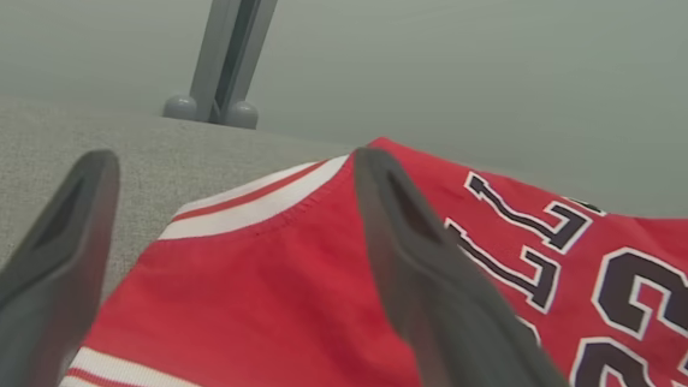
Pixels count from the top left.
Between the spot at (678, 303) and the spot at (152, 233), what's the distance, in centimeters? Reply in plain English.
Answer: The vector from the spot at (678, 303) to the spot at (152, 233) has a length of 24.9 centimeters.
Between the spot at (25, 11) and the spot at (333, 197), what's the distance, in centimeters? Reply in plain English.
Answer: The vector from the spot at (25, 11) to the spot at (333, 197) has a length of 46.8 centimeters.
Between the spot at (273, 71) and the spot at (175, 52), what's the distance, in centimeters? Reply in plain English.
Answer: The vector from the spot at (273, 71) to the spot at (175, 52) has a length of 12.1 centimeters.
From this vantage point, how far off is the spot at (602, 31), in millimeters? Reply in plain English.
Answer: The spot at (602, 31) is at a depth of 753 millimeters.
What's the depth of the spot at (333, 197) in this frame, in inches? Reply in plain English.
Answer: The spot at (333, 197) appears at a camera distance of 10.1 inches.
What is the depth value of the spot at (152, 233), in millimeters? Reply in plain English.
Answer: The spot at (152, 233) has a depth from the camera of 274 millimeters.
